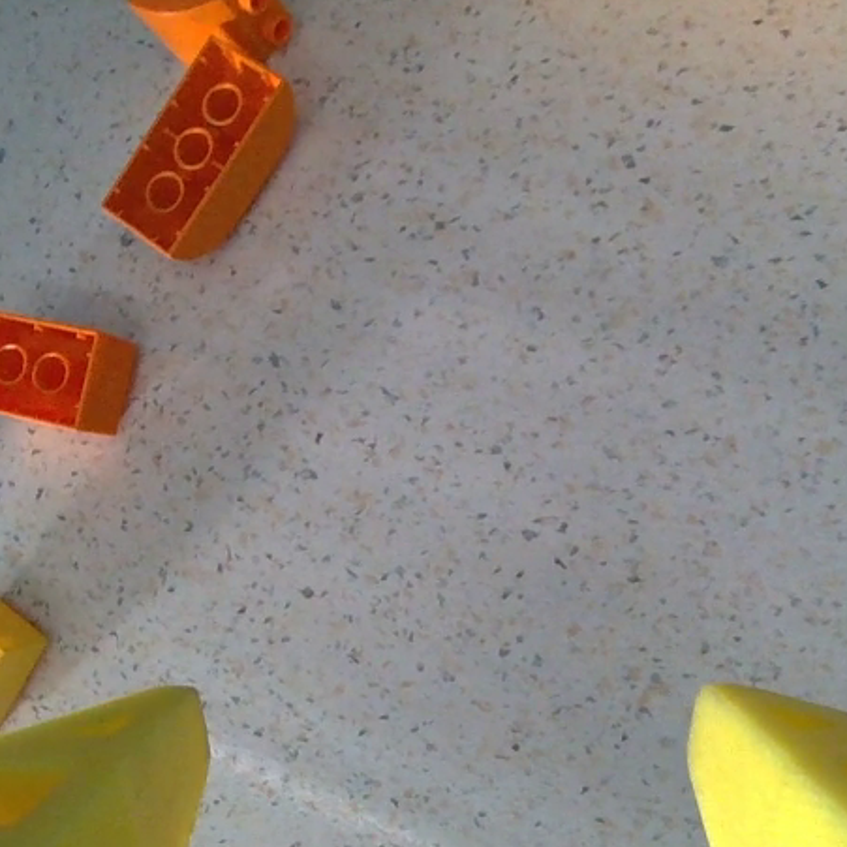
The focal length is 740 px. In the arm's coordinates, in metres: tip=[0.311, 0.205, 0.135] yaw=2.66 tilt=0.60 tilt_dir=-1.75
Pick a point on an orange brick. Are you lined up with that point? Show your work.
Orange brick: at (46, 370)
Going straight down, the gripper lands at: (532, 614)
Error right in the image ≈ -0.149 m
Error up in the image ≈ 0.076 m
Image right, in the arm's axes = (cos(yaw), sin(yaw)) = (cos(2.66), sin(2.66)) = (-0.886, 0.463)
Image up, in the arm's axes = (-sin(yaw), cos(yaw)) = (-0.463, -0.886)
Move = error right × image right + error up × image up = -0.149 × (-0.886, 0.463) + 0.076 × (-0.463, -0.886) = (0.097, -0.136) m
Target = tip + move = (0.311, 0.205) + (0.097, -0.136) = (0.408, 0.069) m
Length of the move = √(0.097² + (-0.136)²) = 0.167 m
Lined up (within 0.02 m)? 0.167 ≥ 0.02, so no
